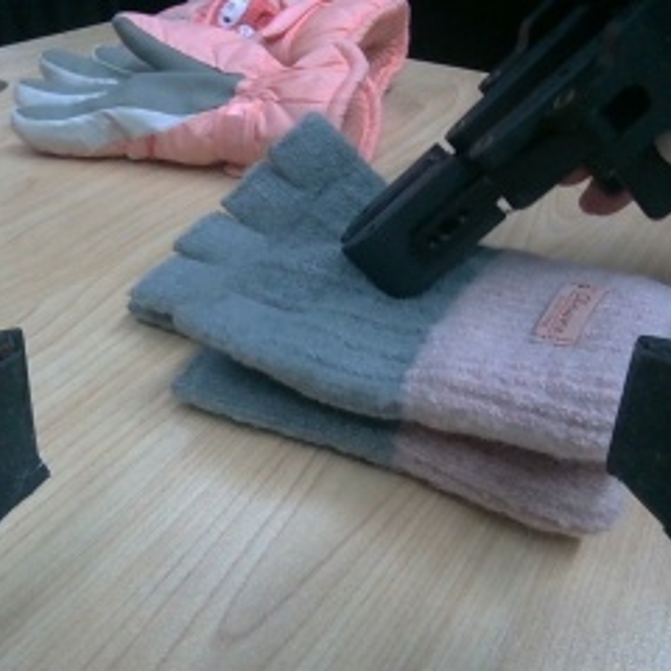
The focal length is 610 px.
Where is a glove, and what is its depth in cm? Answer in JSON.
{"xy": [197, 107], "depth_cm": 29.7}
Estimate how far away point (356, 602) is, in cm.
13.3
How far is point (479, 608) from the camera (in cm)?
13.2
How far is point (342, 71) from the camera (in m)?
0.281
